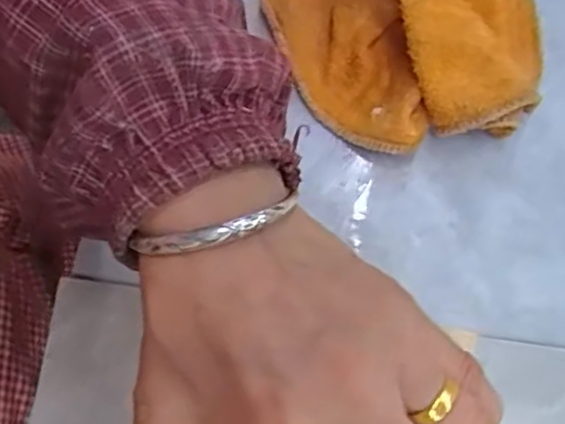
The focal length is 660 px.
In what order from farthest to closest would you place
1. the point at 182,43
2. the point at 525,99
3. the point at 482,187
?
the point at 482,187, the point at 525,99, the point at 182,43

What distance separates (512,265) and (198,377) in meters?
0.17

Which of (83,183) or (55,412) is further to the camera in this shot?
(55,412)

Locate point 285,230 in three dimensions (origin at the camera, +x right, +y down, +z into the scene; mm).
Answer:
(1, 6, 210)

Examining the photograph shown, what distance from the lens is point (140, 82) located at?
0.627ft

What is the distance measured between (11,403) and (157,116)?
7.66 inches

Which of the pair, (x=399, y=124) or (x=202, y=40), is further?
(x=399, y=124)

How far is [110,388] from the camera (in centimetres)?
29.2

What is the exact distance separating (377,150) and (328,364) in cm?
14.3

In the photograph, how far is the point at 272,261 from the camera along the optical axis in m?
0.20

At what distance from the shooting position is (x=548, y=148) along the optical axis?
0.32 m

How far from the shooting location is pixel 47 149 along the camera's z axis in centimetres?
20.2

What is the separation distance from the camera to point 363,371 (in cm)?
19.4

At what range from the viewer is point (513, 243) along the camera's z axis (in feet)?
1.02

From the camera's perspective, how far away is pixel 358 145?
1.037 feet

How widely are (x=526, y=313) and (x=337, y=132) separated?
0.12 meters

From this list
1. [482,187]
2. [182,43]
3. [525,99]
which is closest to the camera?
[182,43]

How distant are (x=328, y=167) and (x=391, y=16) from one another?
0.253ft

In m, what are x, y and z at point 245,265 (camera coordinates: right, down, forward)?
(-0.011, 0.016, 0.201)

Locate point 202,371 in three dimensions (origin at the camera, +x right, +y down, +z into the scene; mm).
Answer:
(-24, 47, 198)

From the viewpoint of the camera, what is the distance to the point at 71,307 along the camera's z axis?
11.99 inches

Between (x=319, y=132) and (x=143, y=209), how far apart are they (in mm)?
145

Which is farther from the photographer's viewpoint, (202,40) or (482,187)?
(482,187)
